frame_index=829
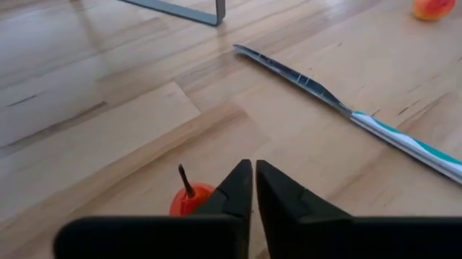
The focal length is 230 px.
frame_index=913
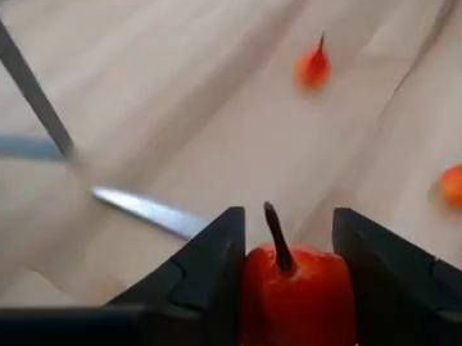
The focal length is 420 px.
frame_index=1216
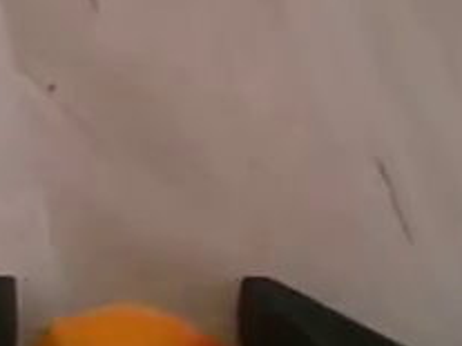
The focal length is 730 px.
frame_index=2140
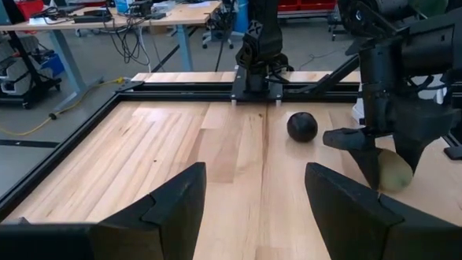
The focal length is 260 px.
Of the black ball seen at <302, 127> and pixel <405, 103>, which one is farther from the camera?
the black ball seen at <302, 127>
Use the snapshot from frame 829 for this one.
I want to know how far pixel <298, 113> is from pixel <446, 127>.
roughly 10.3 cm
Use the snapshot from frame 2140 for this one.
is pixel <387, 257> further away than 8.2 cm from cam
no
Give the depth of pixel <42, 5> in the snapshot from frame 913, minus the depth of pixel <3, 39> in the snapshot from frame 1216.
30.3 cm
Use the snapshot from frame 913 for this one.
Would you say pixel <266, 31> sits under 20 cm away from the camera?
no
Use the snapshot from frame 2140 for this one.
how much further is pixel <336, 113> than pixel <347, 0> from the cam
roughly 23.0 cm
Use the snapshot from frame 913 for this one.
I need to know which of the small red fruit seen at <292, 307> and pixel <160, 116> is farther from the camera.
pixel <160, 116>
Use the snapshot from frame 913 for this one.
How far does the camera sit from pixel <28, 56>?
roughly 38.1 cm
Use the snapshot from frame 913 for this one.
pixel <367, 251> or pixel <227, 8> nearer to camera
pixel <367, 251>
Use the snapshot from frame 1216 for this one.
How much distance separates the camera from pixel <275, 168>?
roughly 11.8 cm
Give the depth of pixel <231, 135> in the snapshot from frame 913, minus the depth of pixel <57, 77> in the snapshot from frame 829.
14.5 cm
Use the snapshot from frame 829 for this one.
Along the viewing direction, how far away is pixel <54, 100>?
roughly 17.5 cm
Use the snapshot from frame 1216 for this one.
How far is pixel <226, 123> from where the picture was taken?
roughly 11.7 cm
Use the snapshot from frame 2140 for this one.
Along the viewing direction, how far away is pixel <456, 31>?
roughly 26.1 cm
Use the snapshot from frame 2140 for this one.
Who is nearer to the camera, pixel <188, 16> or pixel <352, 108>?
pixel <352, 108>
